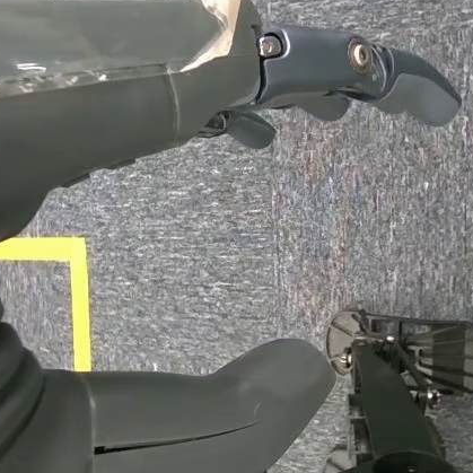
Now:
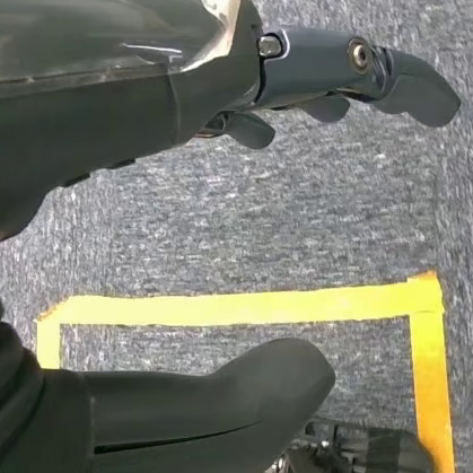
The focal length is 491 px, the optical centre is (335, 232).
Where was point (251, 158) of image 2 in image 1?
hidden
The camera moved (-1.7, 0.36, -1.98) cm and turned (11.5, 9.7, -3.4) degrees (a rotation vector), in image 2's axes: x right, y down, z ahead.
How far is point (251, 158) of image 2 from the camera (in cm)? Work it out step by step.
Match in image 1: hidden, so can't triangulate
Estimated depth ≈ 52.7 cm
